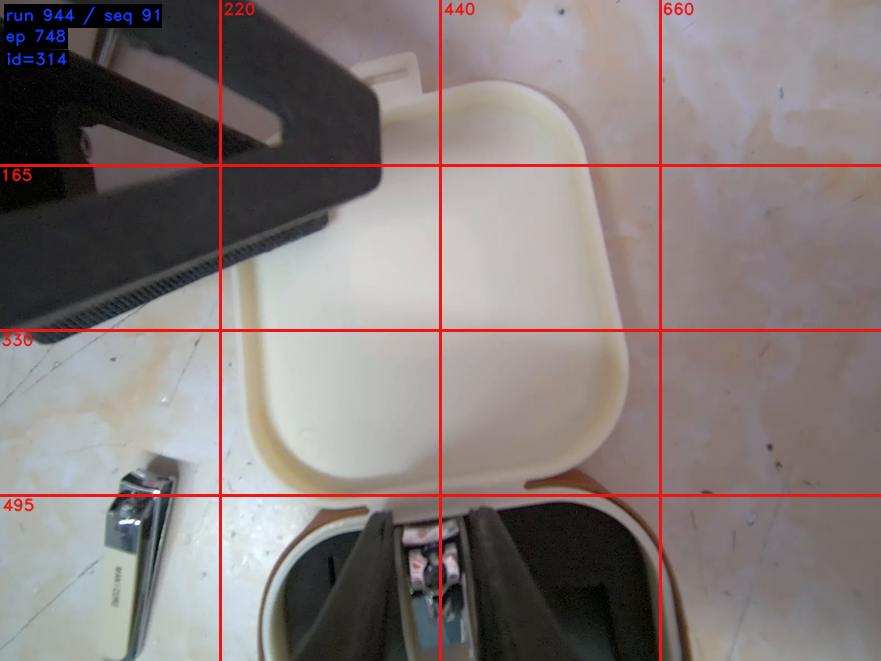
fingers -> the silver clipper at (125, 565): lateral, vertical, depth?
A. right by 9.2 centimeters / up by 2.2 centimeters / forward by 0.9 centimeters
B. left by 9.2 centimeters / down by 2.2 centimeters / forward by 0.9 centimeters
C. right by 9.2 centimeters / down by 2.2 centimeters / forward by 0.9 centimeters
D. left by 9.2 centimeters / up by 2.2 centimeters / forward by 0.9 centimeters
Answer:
B
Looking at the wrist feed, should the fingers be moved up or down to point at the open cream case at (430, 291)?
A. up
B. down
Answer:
A
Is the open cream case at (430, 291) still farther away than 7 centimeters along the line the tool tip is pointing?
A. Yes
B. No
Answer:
B
